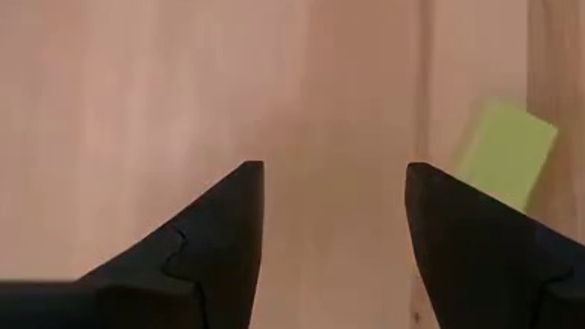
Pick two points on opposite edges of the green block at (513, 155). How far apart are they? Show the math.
Actual span ≈ 3.1 cm
Edge pixels: (470, 132), (542, 170)
Span in the image = √((542 − 470)² + (170 − 132)²) = 81 px
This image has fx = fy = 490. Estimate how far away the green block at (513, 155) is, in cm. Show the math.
Distance = focal length × actual span ÷ span in the image = 490 × 3.1 ÷ 81 = 18.8 cm
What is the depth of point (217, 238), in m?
0.071
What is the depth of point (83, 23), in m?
0.199
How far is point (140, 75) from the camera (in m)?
0.199
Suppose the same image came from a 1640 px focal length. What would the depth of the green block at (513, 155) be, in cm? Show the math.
Distance = focal length × actual span ÷ span in the image = 1640 × 3.1 ÷ 81 = 62.8 cm
